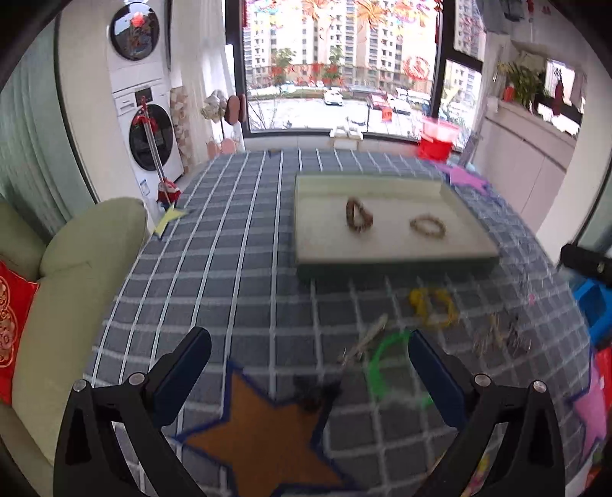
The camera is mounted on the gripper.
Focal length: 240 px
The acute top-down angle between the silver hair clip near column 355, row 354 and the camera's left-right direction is 40 deg.
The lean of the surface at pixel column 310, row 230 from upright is 89 deg.
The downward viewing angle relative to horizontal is 44 deg.
